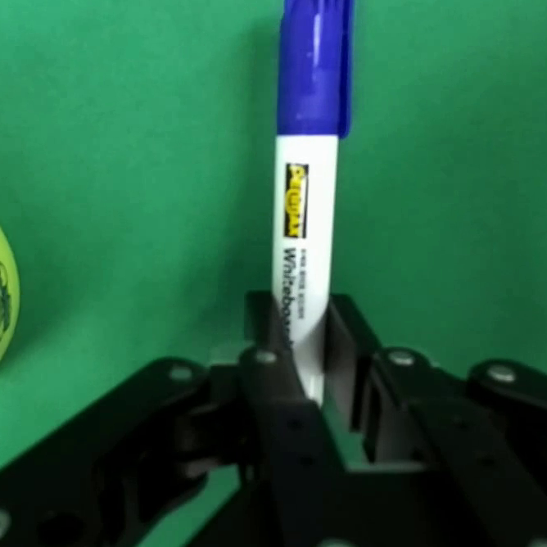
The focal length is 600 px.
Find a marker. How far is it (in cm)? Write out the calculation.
Position in the image: (313, 117)
Endpoints: (275, 187), (335, 189)
Span in the image = √((335 − 275)² + (189 − 187)²) = 60 px
Physical span ≈ 1.5 cm
Distance = focal length × physical span / span in the image = 600 × 1.5 / 60 = 15.0 cm
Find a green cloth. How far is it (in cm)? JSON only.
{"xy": [73, 83], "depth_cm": 16.8}
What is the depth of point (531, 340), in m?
0.19
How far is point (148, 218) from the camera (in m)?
0.18
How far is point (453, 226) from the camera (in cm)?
18.1
